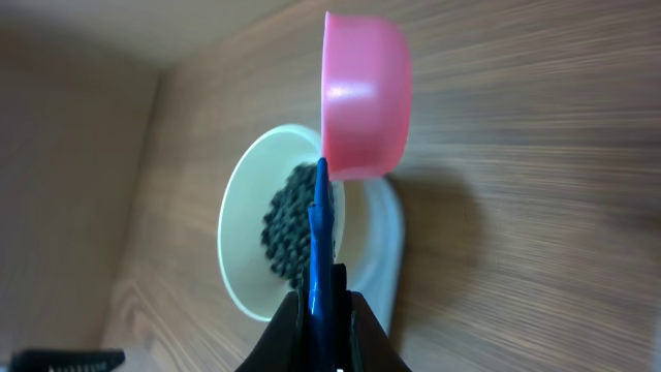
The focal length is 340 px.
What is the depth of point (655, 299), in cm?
19.4
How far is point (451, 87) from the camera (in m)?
0.31
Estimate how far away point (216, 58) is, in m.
0.68
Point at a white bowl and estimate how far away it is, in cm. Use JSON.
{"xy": [287, 146], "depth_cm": 32.3}
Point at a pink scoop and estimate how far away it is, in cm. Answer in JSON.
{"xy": [366, 65], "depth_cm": 13.0}
